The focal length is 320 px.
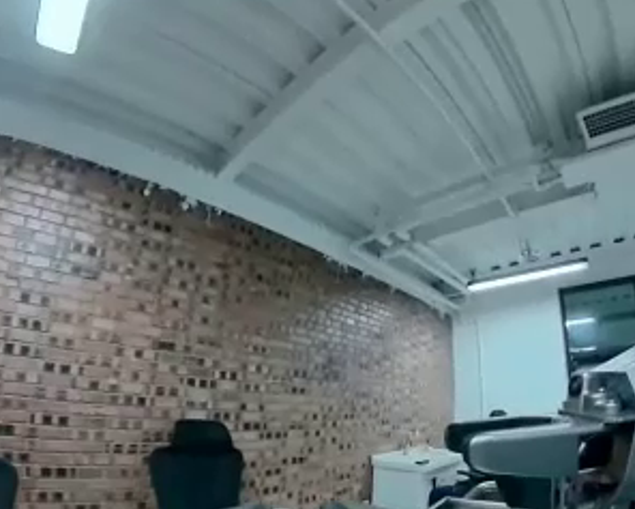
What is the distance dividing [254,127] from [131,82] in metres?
1.049

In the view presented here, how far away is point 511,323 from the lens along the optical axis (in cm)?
455.2

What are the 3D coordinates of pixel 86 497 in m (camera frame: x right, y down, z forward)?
(-1.484, 1.450, 1.378)

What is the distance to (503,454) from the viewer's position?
185mm

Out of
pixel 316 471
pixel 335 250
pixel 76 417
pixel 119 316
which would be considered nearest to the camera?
pixel 76 417

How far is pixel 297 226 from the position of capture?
3431 millimetres

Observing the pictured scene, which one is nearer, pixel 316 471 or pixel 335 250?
pixel 316 471

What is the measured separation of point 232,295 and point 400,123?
6.612 feet

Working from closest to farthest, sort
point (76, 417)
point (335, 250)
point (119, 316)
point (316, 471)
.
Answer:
point (76, 417) < point (119, 316) < point (316, 471) < point (335, 250)

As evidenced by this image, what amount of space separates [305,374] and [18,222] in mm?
2616

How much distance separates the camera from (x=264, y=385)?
2548 millimetres

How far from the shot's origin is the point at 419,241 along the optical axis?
3768 mm

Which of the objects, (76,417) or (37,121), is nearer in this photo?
(76,417)

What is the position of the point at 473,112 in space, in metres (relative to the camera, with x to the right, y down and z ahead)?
(1.262, -1.209, 2.561)

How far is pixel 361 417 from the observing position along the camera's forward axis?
3206 mm

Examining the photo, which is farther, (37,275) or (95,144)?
(95,144)

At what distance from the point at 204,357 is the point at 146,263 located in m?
0.835

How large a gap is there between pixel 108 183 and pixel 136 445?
192.3cm

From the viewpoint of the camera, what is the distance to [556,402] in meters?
3.693

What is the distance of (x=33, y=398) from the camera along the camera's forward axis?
1.407 m

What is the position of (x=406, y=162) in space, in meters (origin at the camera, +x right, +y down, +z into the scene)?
(0.846, -0.903, 3.130)

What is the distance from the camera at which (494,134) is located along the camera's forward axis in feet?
8.943

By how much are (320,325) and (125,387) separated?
1.937 meters
